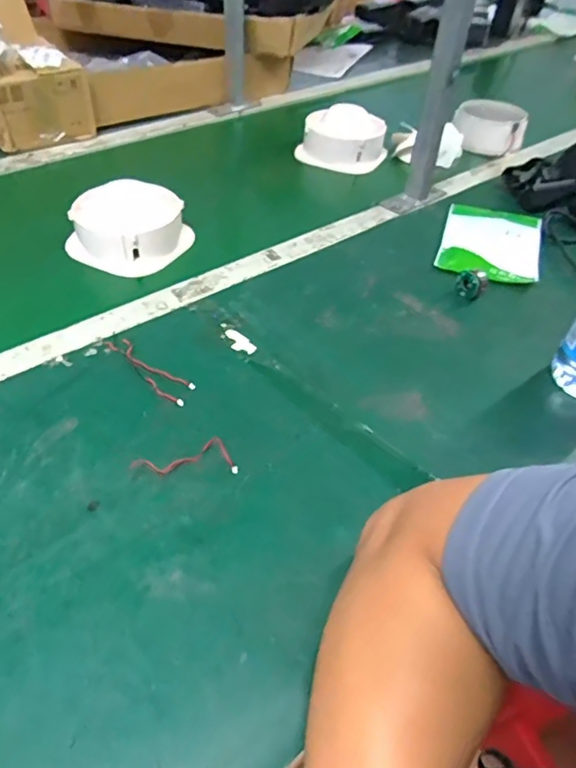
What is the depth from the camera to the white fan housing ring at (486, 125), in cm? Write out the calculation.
Edge pixels: (452, 122), (528, 122)
Actual size across the line of sight ≈ 13.2 cm
Apparent size = 528 − 452 = 76 px
Focal length ≈ 550 px
Distance = focal length × actual size / apparent size = 550 × 13.2 / 76 = 95.5 cm
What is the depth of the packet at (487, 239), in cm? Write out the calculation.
Edge pixels: (441, 237), (539, 253)
Actual size across the line of sight ≈ 12.8 cm
Apparent size = √((539 − 441)² + (253 − 237)²) = 99 px
Distance = focal length × actual size / apparent size = 550 × 12.8 / 99 = 71.1 cm
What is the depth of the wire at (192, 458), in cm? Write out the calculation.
Edge pixels: (131, 464), (233, 460)
Actual size across the line of sight ≈ 8.2 cm
Apparent size = √((233 − 131)² + (464 − 460)²) = 102 px
Distance = focal length × actual size / apparent size = 550 × 8.2 / 102 = 44.2 cm
